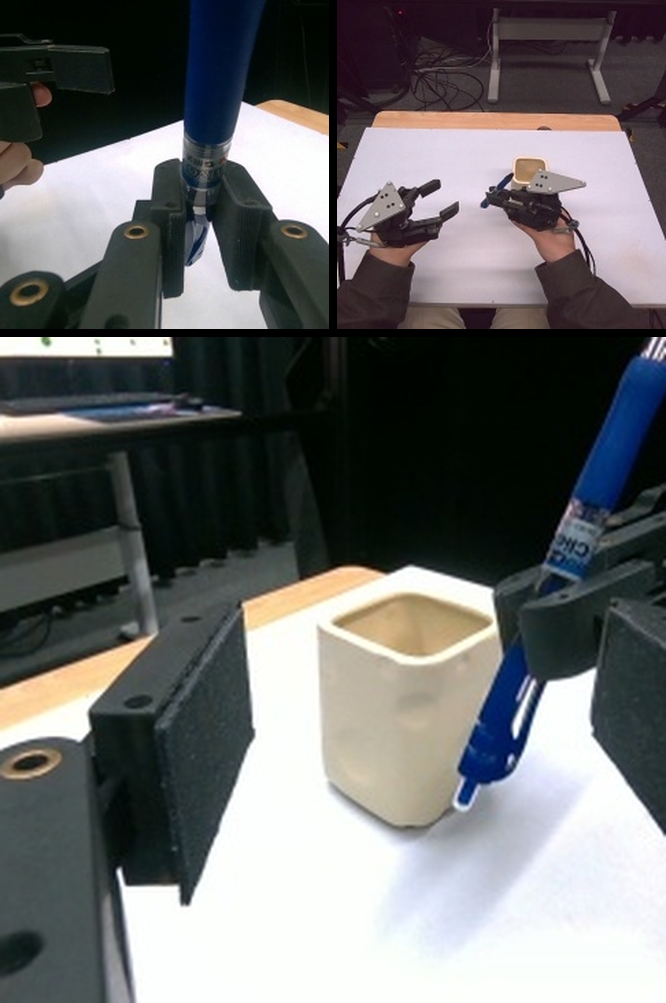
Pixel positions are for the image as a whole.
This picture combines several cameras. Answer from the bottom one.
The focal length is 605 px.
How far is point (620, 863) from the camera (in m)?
0.31
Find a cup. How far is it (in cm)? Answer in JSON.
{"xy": [403, 704], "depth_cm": 28.9}
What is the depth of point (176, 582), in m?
2.38
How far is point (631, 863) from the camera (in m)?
0.31
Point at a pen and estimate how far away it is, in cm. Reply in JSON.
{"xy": [606, 469], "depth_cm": 16.1}
